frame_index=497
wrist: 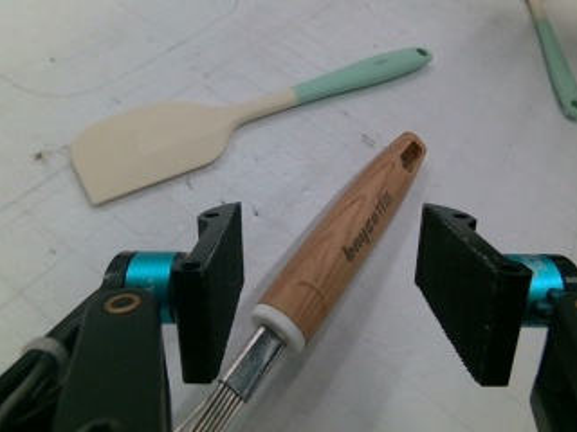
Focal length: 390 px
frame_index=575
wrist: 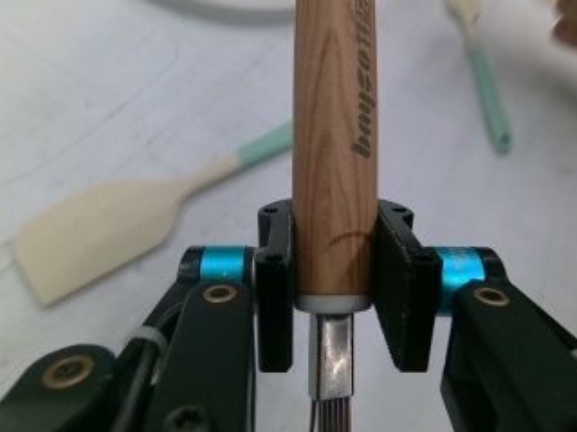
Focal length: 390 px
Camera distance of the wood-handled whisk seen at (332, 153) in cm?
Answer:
7.9
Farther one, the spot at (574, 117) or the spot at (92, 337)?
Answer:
spot at (574, 117)
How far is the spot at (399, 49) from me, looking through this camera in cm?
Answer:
29.6
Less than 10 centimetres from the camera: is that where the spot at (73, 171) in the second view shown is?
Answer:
No.
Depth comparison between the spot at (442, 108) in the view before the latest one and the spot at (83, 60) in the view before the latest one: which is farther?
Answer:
spot at (442, 108) in the view before the latest one
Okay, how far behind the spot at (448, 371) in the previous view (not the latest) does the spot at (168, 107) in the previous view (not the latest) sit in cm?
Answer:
3.5
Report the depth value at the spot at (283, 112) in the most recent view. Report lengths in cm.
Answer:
23.3
